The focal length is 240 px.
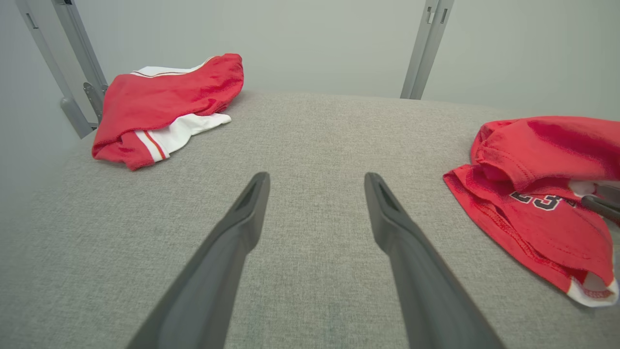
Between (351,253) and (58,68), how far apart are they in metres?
0.82

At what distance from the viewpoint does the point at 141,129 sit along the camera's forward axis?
0.25 metres

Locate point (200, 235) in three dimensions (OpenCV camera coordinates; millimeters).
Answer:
(-84, 53, 183)

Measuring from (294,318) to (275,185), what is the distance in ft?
0.37

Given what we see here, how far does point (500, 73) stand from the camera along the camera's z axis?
0.64m

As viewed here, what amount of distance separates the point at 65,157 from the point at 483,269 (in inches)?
16.57

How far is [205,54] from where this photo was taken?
629 mm

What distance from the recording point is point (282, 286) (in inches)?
6.34

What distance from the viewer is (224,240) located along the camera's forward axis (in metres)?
0.07

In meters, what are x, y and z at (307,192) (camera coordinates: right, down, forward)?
(-0.001, 0.024, 0.221)

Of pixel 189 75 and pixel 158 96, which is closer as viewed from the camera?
pixel 158 96

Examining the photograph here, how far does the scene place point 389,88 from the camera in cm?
67.2

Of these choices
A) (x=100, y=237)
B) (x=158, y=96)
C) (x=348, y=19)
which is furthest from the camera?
(x=348, y=19)

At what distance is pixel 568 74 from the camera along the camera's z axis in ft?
2.08

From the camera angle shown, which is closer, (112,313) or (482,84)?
(112,313)

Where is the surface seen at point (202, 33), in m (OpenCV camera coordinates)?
(-0.274, -0.347, 0.600)

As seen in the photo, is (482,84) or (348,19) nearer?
(348,19)

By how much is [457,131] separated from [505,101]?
54.4 centimetres

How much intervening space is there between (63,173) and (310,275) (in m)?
0.27

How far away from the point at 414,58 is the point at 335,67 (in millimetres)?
212

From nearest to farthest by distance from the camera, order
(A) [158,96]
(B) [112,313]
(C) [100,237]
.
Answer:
1. (B) [112,313]
2. (C) [100,237]
3. (A) [158,96]

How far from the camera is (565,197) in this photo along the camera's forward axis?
0.19 meters

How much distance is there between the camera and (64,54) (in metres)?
0.58
